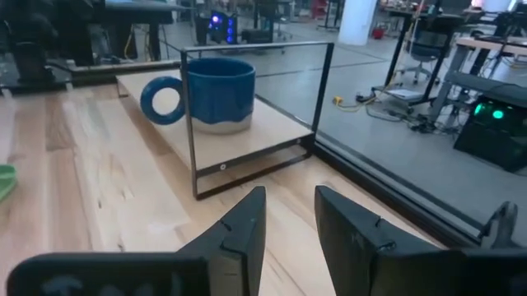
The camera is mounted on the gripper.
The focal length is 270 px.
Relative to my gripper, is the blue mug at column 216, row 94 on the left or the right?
left
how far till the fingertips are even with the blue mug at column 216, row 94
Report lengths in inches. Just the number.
10.4
